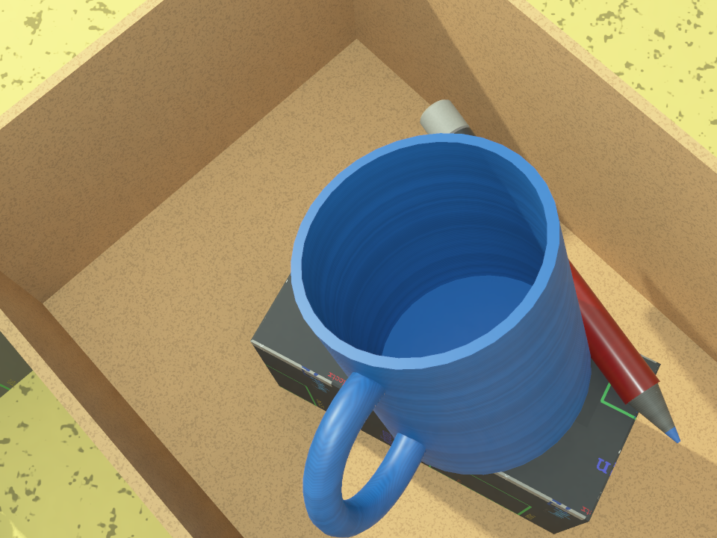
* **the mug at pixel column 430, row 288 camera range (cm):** 31.9
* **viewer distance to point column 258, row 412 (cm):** 39.5
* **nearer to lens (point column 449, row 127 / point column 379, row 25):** point column 449, row 127
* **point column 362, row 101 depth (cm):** 44.0
